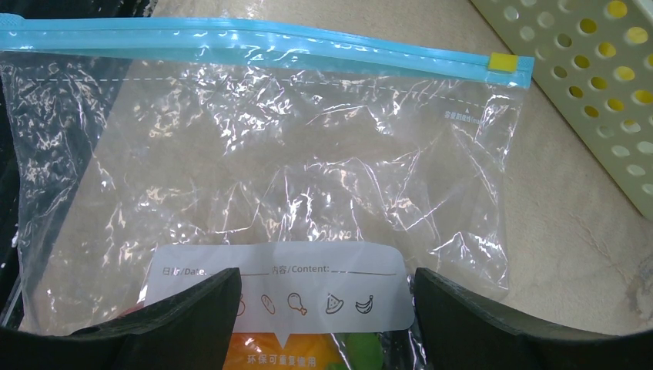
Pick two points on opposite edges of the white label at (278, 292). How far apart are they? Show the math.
Physical span ≈ 4.2 cm
Opposite edges: (277, 243), (280, 343)
Apparent span = √((280 − 277)² + (343 − 243)²) = 100 px
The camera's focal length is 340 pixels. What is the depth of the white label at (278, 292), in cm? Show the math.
Distance from the camera = focal length × physical span / apparent span = 340 × 4.2 / 100 = 14.3 cm
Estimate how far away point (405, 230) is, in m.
0.206
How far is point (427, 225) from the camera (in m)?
0.208
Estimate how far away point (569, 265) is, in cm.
21.7
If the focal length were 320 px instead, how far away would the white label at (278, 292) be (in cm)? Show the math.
Distance from the camera = focal length × physical span / apparent span = 320 × 4.2 / 100 = 13.4 cm
